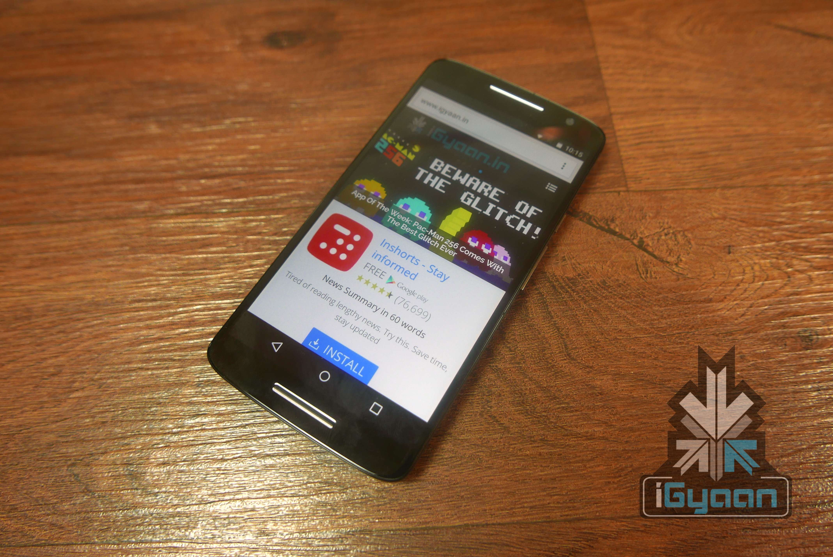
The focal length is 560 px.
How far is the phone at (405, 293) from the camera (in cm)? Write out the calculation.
Edge pixels: (513, 83), (292, 428)
Actual size parallel to the image plane: about 14.3 cm
Size in the image = sqrt((513 - 292)^2 + (428 - 83)^2) = 410 px
Depth = focal length * actual size / size in the image = 560 * 14.3 / 410 = 19.5 cm
